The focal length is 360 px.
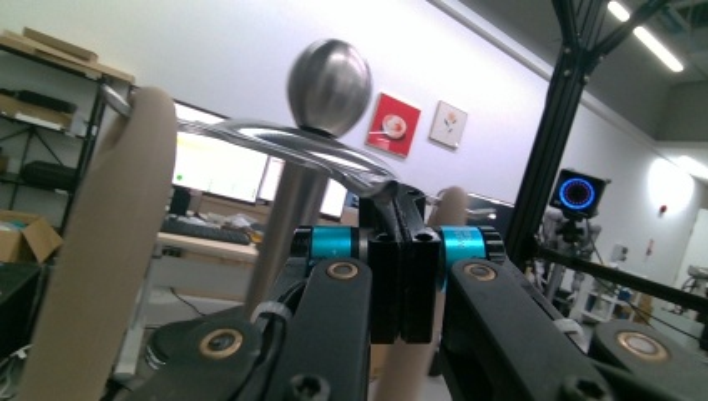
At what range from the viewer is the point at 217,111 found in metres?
2.724

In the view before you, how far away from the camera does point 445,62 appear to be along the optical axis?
3450 mm

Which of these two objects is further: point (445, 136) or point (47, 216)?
point (445, 136)

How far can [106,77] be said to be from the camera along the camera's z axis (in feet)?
7.917

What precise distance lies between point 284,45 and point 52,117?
5.387 ft

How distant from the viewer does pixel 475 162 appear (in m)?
3.732

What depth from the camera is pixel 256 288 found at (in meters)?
0.119

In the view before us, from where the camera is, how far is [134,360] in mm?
1528

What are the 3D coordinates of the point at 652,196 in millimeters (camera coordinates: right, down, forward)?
(4336, -53, 5233)

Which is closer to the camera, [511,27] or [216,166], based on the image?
[216,166]

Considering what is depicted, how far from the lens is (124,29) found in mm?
2431

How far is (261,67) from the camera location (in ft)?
9.177

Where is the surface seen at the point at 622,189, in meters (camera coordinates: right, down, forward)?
(3.689, -0.142, 4.955)

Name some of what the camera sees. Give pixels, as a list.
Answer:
- pale wooden handle (101,268)

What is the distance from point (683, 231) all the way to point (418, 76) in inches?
211.77

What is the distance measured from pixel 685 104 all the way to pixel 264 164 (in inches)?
237.14

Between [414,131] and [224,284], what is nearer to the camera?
[224,284]

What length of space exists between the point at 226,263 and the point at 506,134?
3.171m
